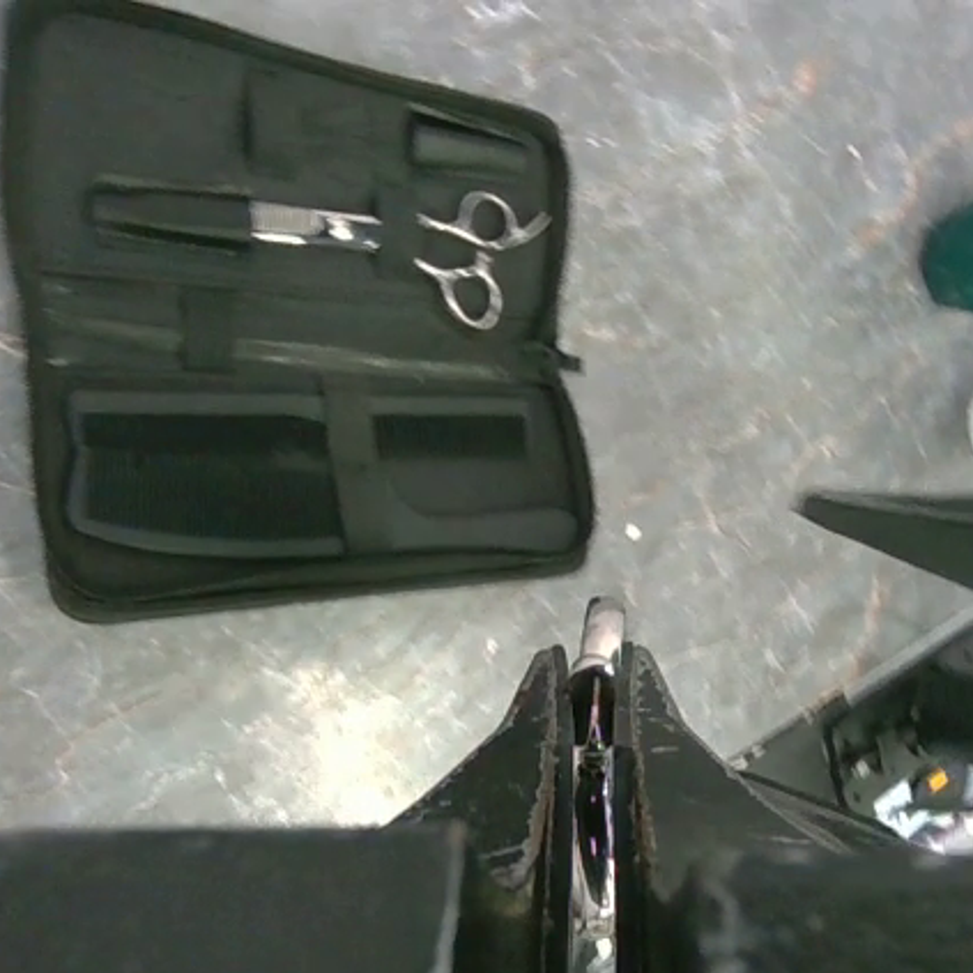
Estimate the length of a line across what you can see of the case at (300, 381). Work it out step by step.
Real span ≈ 20.6 cm
Opposite edges: (274, 45), (317, 596)
Span in pixels = √((317 - 274)² + (596 - 45)²) = 553 px
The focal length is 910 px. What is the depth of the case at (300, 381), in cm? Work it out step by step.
Distance = focal length · real span / span in pixels = 910 · 20.6 / 553 = 33.9 cm
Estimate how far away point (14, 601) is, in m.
0.310
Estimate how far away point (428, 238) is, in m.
0.380
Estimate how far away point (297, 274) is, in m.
0.351
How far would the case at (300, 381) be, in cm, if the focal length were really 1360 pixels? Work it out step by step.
Distance = focal length · real span / span in pixels = 1360 · 20.6 / 553 = 50.7 cm
